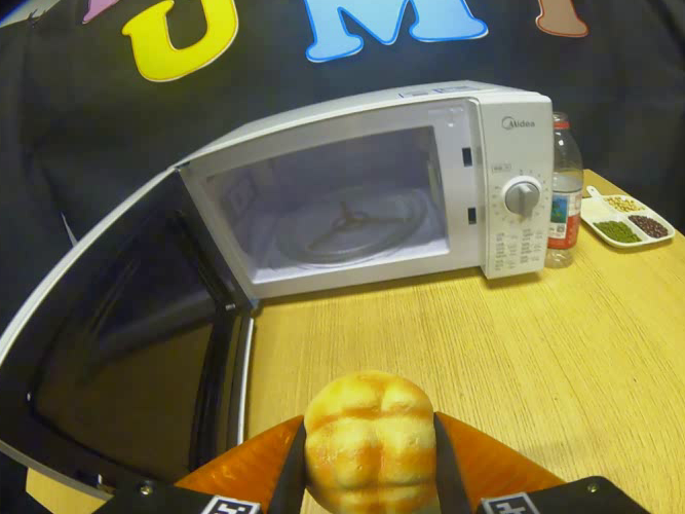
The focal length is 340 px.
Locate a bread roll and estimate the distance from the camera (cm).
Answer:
(371,445), 10.3 cm

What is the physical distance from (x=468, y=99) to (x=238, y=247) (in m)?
0.33

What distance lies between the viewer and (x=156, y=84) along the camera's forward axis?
1.937 feet

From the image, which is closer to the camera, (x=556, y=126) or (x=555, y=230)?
(x=556, y=126)

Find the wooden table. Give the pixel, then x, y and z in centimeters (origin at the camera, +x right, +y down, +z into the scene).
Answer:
(578,358), at (23.7, 11.2, 26.3)

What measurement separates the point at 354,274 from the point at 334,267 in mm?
29

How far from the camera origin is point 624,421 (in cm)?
18.3

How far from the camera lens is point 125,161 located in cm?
69.4

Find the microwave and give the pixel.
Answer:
[373, 188]

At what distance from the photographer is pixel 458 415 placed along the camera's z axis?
255 millimetres

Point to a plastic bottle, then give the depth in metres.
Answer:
(566, 193), 0.324 metres

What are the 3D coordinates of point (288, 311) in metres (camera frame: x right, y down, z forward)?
(-0.075, 0.084, 0.448)

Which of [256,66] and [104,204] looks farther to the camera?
[104,204]

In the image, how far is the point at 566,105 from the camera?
1.752ft

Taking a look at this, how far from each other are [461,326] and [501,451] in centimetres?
26.9

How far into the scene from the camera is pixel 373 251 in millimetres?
436

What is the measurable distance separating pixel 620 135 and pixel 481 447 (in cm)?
85.3

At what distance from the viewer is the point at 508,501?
0.175 ft

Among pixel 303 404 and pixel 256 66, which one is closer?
pixel 303 404

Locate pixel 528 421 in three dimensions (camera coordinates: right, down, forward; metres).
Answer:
(0.161, 0.162, 0.227)

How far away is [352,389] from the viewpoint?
0.431 feet
